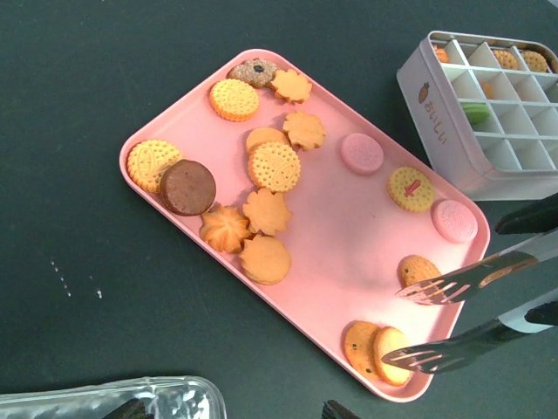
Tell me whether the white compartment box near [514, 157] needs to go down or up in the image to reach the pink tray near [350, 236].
down
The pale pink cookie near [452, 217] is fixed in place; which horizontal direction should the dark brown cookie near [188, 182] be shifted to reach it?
right
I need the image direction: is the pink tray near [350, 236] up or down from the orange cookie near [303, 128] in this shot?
down
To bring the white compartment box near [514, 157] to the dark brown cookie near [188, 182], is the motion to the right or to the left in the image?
left
